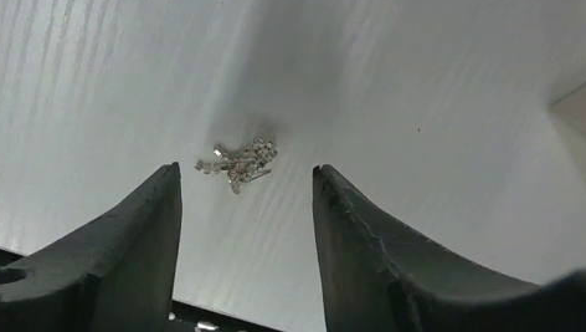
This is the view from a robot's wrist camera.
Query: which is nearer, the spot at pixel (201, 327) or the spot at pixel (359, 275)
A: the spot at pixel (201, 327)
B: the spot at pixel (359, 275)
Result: B
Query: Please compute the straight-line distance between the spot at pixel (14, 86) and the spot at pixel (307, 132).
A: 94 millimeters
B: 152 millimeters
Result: A
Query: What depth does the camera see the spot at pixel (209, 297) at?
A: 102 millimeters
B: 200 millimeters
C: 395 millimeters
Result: B
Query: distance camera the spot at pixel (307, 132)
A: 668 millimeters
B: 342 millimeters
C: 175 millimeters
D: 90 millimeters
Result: C
